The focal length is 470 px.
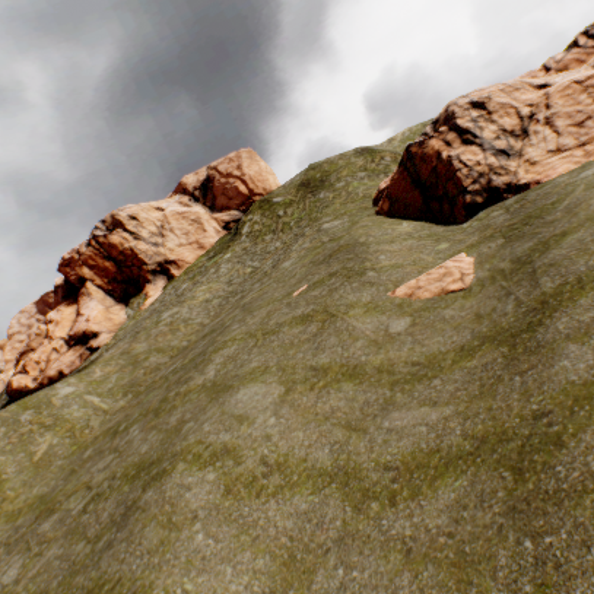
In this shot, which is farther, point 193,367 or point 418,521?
point 193,367

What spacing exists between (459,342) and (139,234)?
150 feet

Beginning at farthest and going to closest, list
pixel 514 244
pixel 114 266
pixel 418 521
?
pixel 114 266, pixel 514 244, pixel 418 521

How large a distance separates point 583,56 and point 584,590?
44745 millimetres

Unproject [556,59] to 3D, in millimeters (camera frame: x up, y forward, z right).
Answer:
(21603, 38846, 23626)

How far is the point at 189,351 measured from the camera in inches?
964

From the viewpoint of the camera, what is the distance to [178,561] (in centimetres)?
943

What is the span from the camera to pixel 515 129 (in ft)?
69.9

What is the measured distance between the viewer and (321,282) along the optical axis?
66.9 ft

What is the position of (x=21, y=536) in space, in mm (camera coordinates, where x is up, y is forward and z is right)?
(-7117, 15757, -8343)

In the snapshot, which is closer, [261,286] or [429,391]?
[429,391]

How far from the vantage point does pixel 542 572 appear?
222 inches

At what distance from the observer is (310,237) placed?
107 feet

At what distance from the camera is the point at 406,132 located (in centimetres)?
4687

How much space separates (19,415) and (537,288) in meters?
23.4

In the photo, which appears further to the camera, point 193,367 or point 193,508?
point 193,367

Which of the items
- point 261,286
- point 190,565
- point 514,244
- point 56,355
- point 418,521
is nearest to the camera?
point 418,521

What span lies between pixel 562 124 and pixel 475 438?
55.6 ft

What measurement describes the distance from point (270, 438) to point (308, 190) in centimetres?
3459

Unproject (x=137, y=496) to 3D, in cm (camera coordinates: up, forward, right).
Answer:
(-481, 1249, -388)

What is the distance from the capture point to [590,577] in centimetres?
518

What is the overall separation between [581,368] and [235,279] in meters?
29.7

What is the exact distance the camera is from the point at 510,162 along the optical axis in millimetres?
20405
